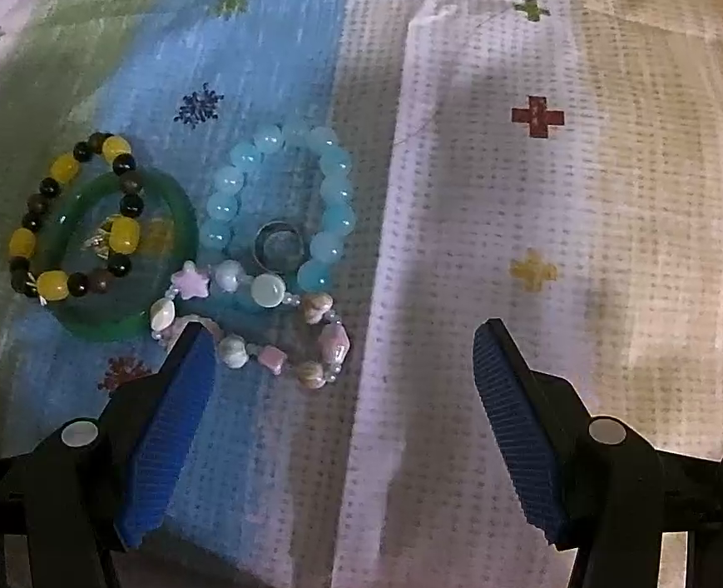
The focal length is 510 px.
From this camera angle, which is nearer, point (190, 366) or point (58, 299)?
point (190, 366)

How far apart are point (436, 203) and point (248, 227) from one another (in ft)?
0.224

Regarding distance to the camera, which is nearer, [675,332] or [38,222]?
[675,332]

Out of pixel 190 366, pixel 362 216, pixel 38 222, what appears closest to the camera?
pixel 190 366

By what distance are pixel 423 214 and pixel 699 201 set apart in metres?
0.108

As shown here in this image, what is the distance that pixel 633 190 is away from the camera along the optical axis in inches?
6.52

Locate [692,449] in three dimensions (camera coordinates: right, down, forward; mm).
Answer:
(112, 58, 143)

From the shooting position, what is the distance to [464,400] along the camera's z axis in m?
0.156

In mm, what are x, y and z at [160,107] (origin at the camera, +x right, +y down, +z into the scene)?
(-90, -81, 204)

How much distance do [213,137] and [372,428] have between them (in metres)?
0.129

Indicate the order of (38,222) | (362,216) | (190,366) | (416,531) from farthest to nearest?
1. (38,222)
2. (362,216)
3. (416,531)
4. (190,366)

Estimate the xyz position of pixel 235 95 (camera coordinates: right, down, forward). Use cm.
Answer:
(-5.3, -8.2, 20.0)

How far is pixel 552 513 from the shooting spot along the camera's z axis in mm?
74

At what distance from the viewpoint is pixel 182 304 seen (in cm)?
17.8

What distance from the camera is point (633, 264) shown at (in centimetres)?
16.0

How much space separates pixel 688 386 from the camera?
0.490 ft

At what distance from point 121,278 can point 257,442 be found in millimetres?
84

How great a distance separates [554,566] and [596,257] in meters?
0.103

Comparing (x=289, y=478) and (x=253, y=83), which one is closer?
(x=289, y=478)

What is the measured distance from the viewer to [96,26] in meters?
0.227

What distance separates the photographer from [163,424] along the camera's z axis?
0.292 ft

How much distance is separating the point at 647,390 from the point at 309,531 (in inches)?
4.68

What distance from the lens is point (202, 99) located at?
0.201 m
